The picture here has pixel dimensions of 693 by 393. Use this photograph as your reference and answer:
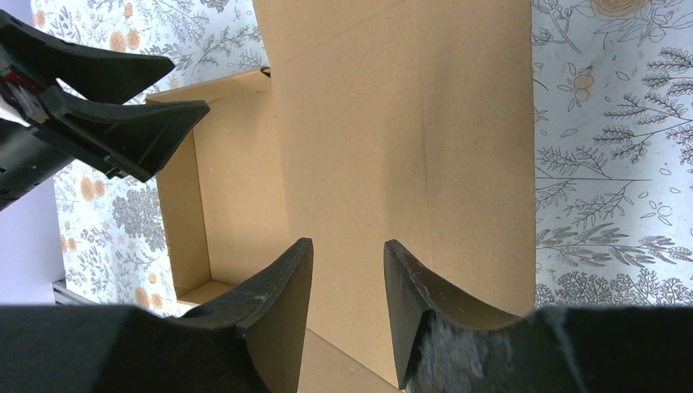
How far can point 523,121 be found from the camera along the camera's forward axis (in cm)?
16.8

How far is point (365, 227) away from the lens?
0.837 feet

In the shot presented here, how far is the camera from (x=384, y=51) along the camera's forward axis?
0.22 meters

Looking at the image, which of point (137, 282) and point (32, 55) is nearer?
point (32, 55)

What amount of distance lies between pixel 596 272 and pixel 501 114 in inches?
7.81

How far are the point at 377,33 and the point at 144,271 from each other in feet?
1.84

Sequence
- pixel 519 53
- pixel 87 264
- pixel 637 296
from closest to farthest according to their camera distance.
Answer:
1. pixel 519 53
2. pixel 637 296
3. pixel 87 264

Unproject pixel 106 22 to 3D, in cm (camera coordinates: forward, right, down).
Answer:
(52.6, -36.6, -26.8)

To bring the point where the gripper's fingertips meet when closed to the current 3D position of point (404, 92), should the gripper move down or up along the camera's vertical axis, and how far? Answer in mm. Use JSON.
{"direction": "up", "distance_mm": 83}

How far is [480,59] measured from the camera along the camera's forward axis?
0.579ft

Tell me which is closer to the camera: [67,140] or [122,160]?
[67,140]

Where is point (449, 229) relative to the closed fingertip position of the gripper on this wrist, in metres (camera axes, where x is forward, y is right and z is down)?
(0.054, 0.058, -0.002)

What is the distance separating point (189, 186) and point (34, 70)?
0.24 meters

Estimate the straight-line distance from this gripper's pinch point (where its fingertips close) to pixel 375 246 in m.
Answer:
0.10

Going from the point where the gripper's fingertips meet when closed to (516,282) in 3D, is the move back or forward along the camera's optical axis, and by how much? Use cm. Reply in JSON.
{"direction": "forward", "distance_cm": 2.7}

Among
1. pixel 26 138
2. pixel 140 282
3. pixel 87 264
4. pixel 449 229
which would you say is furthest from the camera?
pixel 87 264

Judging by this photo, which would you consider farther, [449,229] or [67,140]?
[67,140]

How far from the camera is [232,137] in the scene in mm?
446

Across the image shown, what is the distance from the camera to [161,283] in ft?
1.86

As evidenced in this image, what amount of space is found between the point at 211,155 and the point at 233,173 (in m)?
0.04

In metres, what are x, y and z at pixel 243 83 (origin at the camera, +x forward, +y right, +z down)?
(0.374, -0.114, -0.125)

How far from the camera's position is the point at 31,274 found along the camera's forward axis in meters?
0.71

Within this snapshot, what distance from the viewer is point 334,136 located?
266mm

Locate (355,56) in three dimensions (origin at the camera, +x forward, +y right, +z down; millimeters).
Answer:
(236, 4, -97)

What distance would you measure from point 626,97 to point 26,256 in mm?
974

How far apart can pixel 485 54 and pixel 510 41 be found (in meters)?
0.01

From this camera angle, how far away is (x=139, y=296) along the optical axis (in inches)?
23.59
